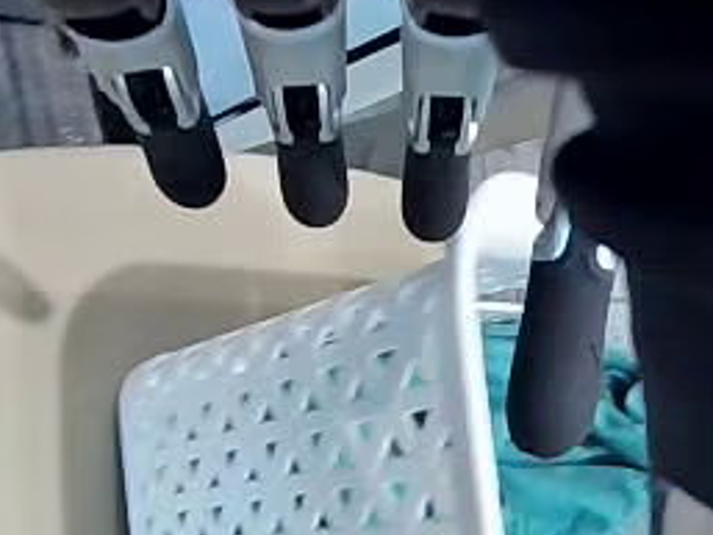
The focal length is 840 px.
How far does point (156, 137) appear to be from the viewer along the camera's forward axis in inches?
6.98

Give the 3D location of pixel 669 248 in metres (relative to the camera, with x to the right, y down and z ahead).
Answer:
(0.018, -0.001, 0.048)

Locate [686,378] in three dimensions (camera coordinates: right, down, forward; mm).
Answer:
(22, 7, 54)

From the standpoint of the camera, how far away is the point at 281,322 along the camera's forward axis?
0.199m

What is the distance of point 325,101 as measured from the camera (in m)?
0.140

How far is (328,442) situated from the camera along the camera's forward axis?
0.183 metres

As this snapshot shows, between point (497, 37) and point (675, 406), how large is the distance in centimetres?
2.7

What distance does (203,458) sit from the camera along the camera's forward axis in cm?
21.1

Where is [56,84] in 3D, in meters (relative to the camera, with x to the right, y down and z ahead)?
(-0.249, -0.147, 0.742)

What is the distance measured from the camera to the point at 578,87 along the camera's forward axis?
0.051 metres

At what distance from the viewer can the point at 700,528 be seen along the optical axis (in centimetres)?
6.1

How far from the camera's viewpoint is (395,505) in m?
0.169

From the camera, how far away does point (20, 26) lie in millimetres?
726
